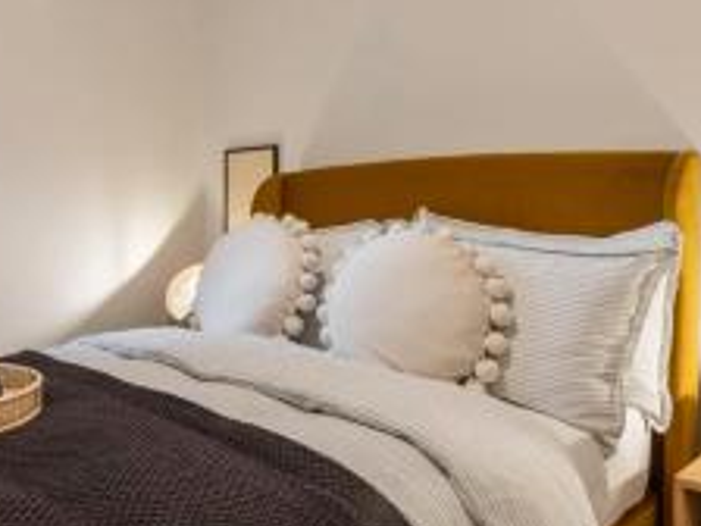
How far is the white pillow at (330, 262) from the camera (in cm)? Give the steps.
Edge pixels: (373, 219), (307, 344)
Real span: about 40.6 cm
Apparent span = sqrt((373 - 307)^2 + (344 - 219)^2) = 141 px
Focal length: about 750 px
Distance = focal length * real span / apparent span = 750 * 40.6 / 141 = 216.0 cm
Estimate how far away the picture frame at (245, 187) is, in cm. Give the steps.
Edge pixels: (227, 148), (227, 230)
Real span: about 33.2 cm
Apparent span = 230 - 148 = 82 px
Distance = focal length * real span / apparent span = 750 * 33.2 / 82 = 303.7 cm
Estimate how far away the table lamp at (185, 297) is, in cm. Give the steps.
Edge pixels: (194, 262), (181, 324)
Real span: about 23.3 cm
Apparent span = sqrt((194 - 181)^2 + (324 - 262)^2) = 63 px
Distance = focal length * real span / apparent span = 750 * 23.3 / 63 = 277.4 cm
